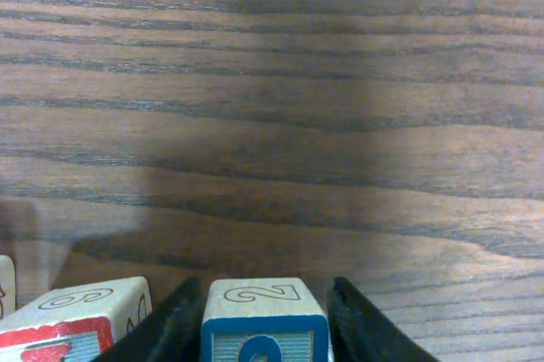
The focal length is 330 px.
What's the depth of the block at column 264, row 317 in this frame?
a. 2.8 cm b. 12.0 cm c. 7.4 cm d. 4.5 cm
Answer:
c
